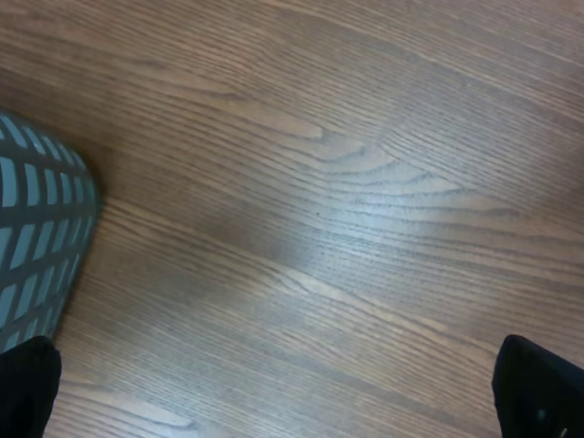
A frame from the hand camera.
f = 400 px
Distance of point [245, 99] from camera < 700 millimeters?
Yes.
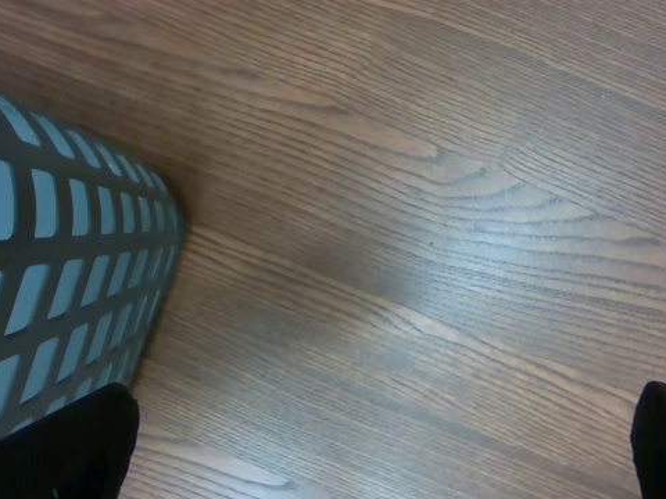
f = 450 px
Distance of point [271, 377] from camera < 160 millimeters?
No.
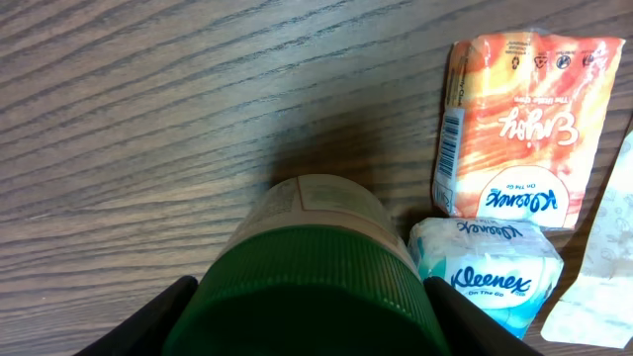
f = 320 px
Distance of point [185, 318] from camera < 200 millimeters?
Yes.
